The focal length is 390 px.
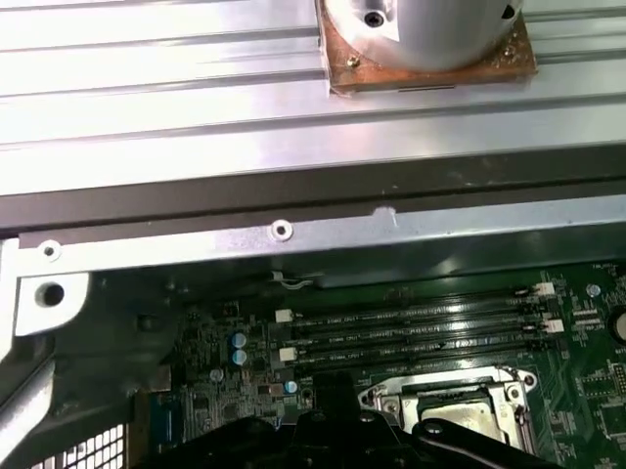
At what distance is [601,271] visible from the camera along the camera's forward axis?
0.775 feet

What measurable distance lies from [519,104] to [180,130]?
9.94 inches

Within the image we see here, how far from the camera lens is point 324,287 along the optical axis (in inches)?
8.98

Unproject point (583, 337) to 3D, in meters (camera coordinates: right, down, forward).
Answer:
(0.161, 0.058, 0.226)

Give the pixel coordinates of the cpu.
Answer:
(460,417)

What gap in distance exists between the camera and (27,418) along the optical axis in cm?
8.8

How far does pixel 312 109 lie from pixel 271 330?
0.162 m

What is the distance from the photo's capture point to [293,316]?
21.7cm

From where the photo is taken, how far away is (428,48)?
26.4 cm

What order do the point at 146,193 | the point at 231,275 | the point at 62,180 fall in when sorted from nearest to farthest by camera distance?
the point at 146,193
the point at 231,275
the point at 62,180

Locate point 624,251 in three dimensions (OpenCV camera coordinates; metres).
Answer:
(0.179, 0.007, 0.218)

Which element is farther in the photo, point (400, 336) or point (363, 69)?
point (363, 69)

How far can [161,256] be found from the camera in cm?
8.3

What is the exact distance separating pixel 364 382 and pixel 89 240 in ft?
0.573

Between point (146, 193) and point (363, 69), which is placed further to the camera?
point (363, 69)

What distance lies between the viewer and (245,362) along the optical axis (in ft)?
0.718

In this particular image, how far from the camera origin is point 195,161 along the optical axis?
0.891 ft

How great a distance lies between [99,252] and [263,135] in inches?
8.31
